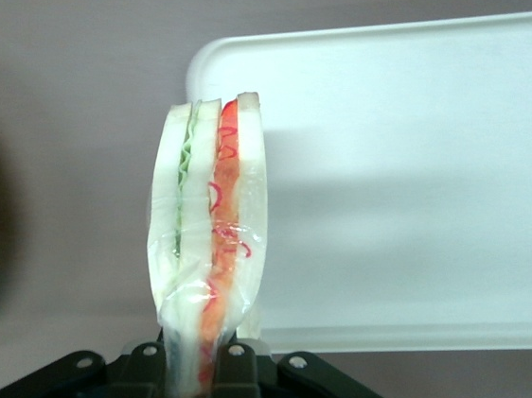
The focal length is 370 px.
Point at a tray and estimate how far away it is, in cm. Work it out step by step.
Location: (398, 124)
Edges: (358, 27), (364, 350)
Size in the image = √((364 - 358)² + (350 - 27)²) = 323 px
Actual size ≈ 27.2 cm
Distance = focal length × actual size / size in the image = 370 × 27.2 / 323 = 31.2 cm
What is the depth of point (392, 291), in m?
0.318
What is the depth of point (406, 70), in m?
0.280
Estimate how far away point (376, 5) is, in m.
0.273
